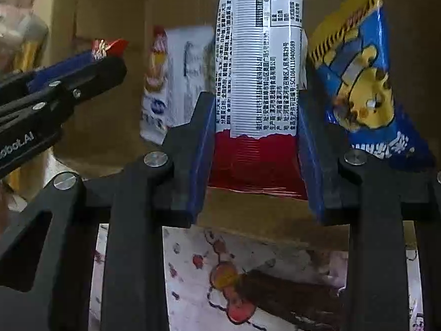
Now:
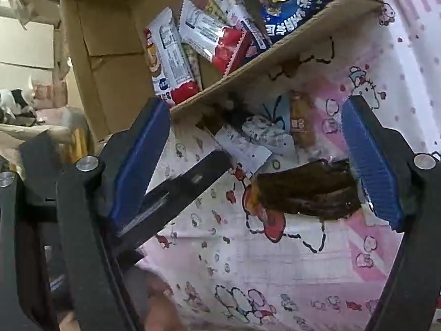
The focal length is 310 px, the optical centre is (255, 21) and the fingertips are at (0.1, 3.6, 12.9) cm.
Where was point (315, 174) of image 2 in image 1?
[316, 295]
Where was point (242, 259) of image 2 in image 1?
[189, 321]
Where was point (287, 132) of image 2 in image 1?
[303, 249]
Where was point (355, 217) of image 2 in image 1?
out of view
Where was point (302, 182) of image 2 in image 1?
[297, 296]
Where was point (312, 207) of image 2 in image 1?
[296, 318]
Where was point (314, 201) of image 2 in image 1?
[300, 314]
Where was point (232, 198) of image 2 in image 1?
[199, 263]
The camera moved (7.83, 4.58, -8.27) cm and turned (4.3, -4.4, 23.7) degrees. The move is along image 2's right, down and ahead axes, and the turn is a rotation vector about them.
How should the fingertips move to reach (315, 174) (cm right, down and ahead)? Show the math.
Same point in image 1: (316, 295)
Lens distortion: too large to triangulate
Depth ≈ 20.5 cm
Right of the camera ≈ 4.4 cm
Down from the camera ≈ 11.2 cm
Offset = (right, down, depth) − fingertips = (4.4, 11.2, 20.5) − (0.1, 3.6, 12.9) = (4.3, 7.6, 7.6) cm
Would the fingertips close on that exact spot? no
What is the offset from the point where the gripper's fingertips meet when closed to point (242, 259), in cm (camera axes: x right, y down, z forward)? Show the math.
Same point in image 1: (189, 321)
Lens distortion: too large to triangulate
Depth ≈ 22.9 cm
Right of the camera ≈ -1.2 cm
Down from the camera ≈ 22.5 cm
Offset = (right, down, depth) − fingertips = (-1.2, 22.5, 22.9) − (0.1, 3.6, 12.9) = (-1.3, 18.9, 10.0) cm
Would the fingertips close on that exact spot? no
